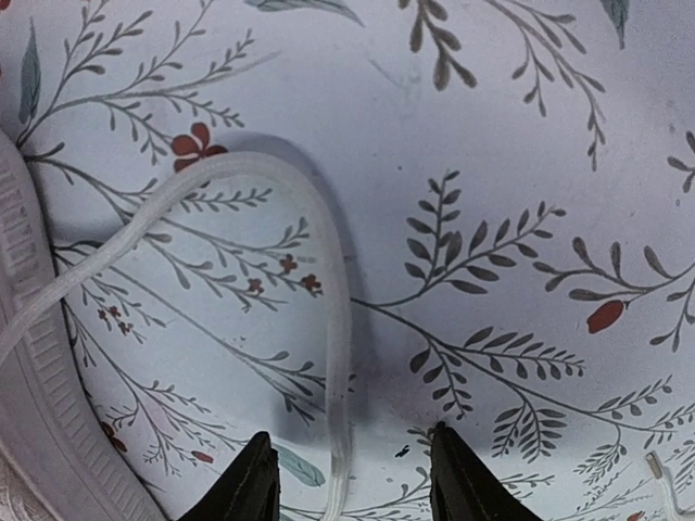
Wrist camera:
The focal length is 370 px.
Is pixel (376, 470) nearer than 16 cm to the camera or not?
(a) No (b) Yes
b

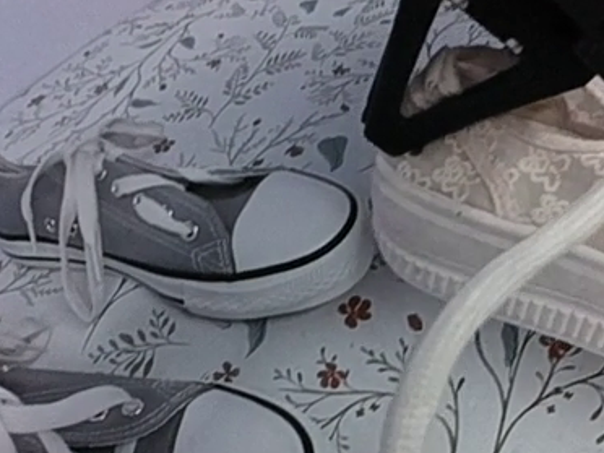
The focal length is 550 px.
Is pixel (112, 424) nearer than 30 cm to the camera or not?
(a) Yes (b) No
a

